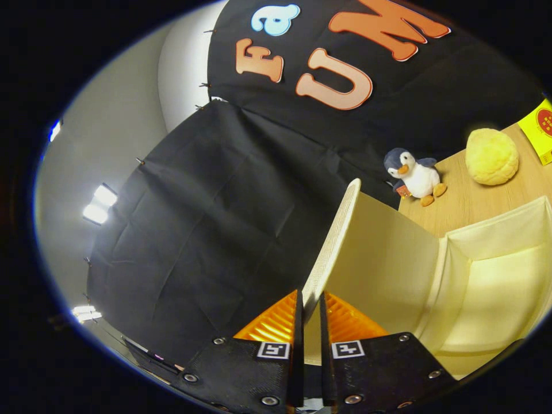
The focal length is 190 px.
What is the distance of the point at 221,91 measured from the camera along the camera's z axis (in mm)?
974

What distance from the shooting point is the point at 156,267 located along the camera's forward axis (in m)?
0.758

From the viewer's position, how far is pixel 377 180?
0.890m

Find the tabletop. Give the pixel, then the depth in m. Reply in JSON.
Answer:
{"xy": [470, 201], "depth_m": 0.296}

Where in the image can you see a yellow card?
[548,132]

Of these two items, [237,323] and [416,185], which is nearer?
[416,185]

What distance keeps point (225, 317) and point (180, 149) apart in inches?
40.87

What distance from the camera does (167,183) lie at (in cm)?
89.6

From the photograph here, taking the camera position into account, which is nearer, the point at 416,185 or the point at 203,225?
the point at 416,185

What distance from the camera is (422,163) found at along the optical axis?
42.4cm

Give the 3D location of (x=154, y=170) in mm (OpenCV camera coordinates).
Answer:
(-715, -243, 907)

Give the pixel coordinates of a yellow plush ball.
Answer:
(491, 156)

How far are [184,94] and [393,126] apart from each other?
1.848m

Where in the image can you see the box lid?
[332, 241]

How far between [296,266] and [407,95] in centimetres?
95.0

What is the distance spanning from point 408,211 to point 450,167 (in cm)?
26.6

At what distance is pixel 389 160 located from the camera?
1.560ft

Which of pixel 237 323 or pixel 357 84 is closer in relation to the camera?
pixel 357 84

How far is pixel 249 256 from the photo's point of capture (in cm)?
83.4

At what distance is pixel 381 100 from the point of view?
510 mm

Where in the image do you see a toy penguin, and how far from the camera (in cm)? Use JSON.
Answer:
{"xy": [416, 175], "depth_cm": 44.4}

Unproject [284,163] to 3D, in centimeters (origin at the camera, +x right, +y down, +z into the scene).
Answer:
(3.9, -27.2, 99.4)
